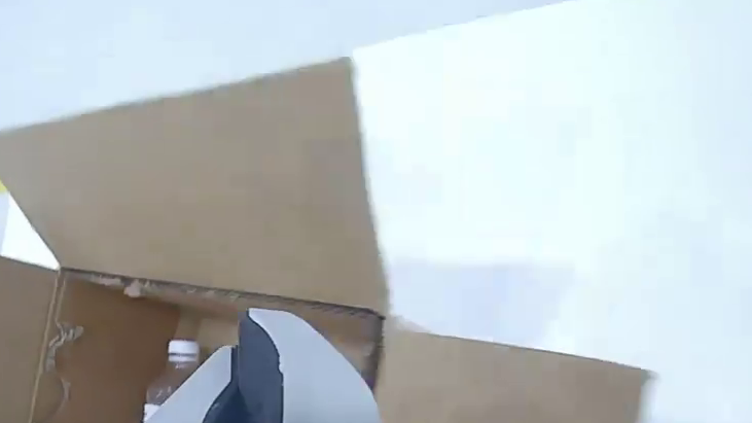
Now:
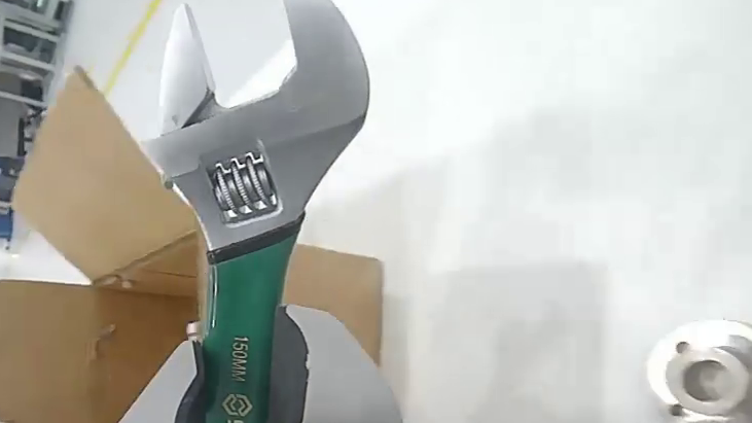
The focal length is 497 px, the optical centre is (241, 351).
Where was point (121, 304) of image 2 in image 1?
[94, 299]
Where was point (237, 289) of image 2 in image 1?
moved
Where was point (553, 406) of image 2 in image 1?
out of view
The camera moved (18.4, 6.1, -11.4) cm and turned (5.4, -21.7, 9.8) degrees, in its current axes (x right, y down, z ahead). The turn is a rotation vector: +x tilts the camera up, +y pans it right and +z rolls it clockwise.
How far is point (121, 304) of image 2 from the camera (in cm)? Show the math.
Same point in image 1: (94, 299)
Lens distortion: small
With the camera's turn undone = (94, 299) rotated by (-5.4, 21.7, -9.8) degrees = (283, 356)
Disparity in x = 283 - 121 = 162 px
Pixels from centre = 283 - 241 = 42 px
Depth = (focal length * move right - pixels from centre * move ahead) / disparity = (497 * 18.4 - 42 * (-11.4)) / 162 = (9144.8 - (-478.8)) / 162 = 9623.6 / 162 = 59.4 cm
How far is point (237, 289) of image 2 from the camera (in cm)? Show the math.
Same point in image 1: it moved, so can't triangulate
Estimated depth ≈ 10.9 cm
